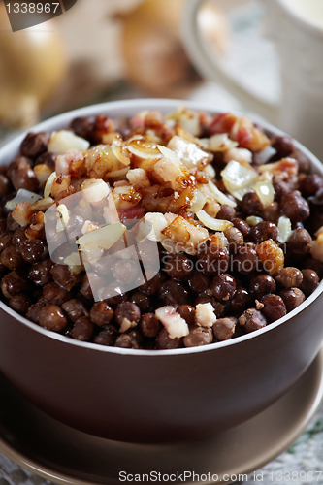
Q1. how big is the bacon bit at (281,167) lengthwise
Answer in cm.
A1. 1.7

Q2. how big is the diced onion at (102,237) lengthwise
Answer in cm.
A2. 1.9

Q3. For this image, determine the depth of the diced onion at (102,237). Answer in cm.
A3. 28.6

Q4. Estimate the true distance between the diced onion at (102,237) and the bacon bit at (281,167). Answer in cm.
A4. 9.3

